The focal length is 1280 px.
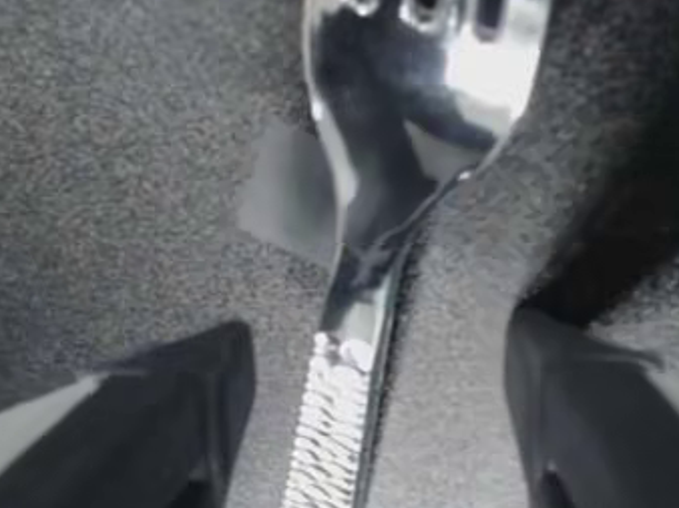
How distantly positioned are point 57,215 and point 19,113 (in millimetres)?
15

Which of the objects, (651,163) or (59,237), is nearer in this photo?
(651,163)

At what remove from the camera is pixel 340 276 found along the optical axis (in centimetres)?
15.4

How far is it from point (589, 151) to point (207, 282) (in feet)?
0.178

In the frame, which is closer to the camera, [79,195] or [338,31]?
[338,31]

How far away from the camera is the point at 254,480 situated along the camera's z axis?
18.4 centimetres

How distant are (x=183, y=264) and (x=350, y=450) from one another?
3.4 centimetres

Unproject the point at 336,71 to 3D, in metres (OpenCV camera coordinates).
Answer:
(0.000, -0.019, 0.136)

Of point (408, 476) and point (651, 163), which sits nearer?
point (651, 163)

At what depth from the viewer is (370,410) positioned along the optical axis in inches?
6.58

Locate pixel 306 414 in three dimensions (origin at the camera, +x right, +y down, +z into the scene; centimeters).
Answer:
(-0.4, 2.2, 17.2)

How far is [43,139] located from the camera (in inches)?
6.35

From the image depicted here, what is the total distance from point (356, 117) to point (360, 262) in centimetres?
2.0

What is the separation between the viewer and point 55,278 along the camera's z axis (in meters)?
0.175

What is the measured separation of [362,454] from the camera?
17.3 cm

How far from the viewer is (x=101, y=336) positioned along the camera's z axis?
179mm

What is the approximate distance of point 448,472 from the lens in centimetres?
17.1

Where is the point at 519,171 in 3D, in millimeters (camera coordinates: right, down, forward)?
(20, -9, 141)

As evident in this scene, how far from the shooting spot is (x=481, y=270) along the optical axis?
0.150 meters

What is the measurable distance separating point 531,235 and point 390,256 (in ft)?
0.054

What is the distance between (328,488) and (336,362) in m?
0.024
